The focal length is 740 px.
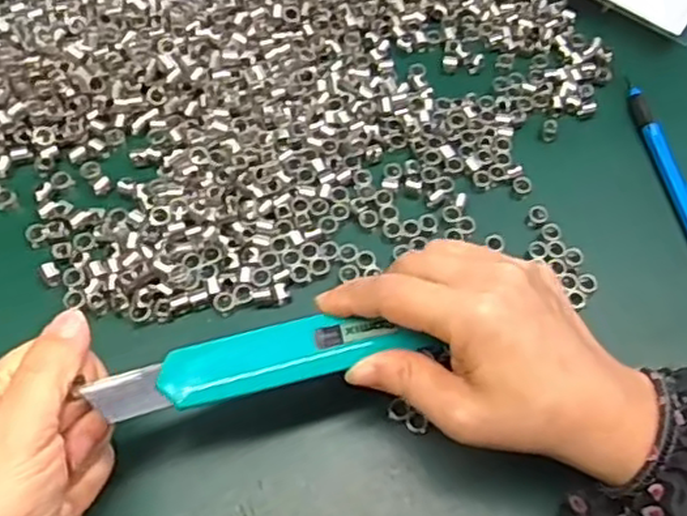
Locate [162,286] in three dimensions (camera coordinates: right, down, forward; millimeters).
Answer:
(-89, 14, 386)

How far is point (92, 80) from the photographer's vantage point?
16.95 inches

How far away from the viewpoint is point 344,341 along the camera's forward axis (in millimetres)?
315

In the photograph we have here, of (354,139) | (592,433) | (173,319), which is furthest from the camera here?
(354,139)

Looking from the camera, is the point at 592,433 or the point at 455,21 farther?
the point at 455,21

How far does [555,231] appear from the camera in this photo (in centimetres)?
39.4

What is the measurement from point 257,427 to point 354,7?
258 millimetres

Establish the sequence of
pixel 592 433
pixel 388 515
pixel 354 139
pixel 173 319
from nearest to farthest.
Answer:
pixel 592 433 → pixel 388 515 → pixel 173 319 → pixel 354 139

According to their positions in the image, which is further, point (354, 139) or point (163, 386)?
point (354, 139)

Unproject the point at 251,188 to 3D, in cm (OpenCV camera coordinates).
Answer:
(-4.9, -3.8, 40.6)

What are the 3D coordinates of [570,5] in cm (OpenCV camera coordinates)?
(14.9, -16.6, 46.6)

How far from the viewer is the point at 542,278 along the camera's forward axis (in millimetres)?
310

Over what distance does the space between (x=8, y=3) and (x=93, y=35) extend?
79 millimetres

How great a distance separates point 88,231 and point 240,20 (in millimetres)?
152

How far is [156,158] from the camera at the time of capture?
1.384ft

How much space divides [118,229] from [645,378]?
10.53 inches

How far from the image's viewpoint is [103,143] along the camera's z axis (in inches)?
16.93

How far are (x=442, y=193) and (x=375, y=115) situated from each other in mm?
63

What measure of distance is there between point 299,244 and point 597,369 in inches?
6.76

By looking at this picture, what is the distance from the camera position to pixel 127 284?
38.3 cm

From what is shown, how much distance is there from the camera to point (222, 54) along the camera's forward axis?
17.11 inches

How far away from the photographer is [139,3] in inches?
17.65

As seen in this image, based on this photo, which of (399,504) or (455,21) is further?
(455,21)
